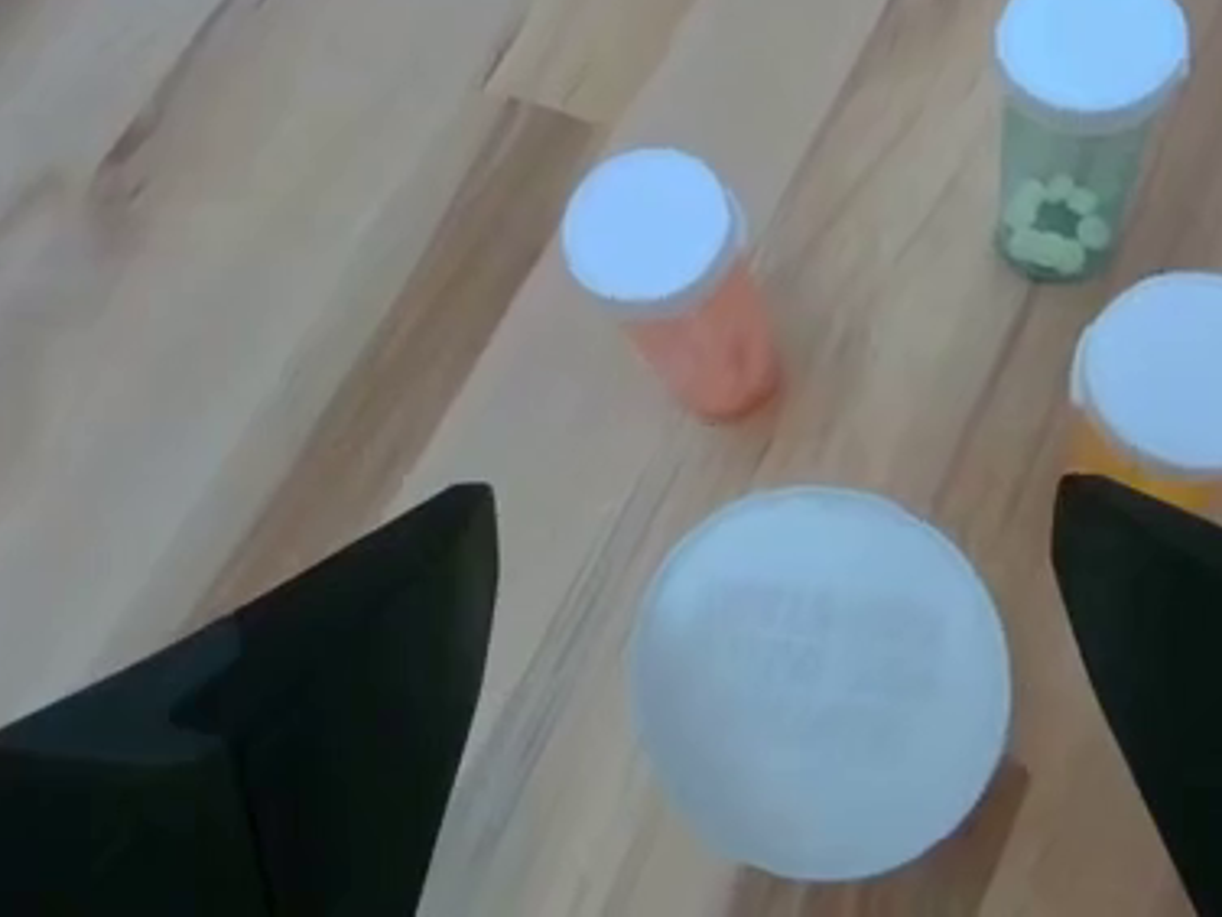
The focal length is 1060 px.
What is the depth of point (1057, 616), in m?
0.181
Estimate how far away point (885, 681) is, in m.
0.122
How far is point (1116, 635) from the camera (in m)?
0.092
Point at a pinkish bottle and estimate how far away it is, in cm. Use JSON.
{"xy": [651, 219], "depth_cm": 15.8}
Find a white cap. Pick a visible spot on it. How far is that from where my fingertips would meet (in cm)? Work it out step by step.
Where the fingertips would meet: at (769, 527), depth: about 11.0 cm
White cap: at (817, 629), depth: about 12.6 cm
Forward = object depth - fingertip depth = 12.6 - 11.0 = 1.6 cm
Right of the fingertips: about 0.7 cm
Down from the fingertips: about 1.5 cm
Total distance = sqrt(forward^2 + right^2 + down^2) = sqrt(1.6^2 + 0.7^2 + 1.5^2) = 2.3 cm
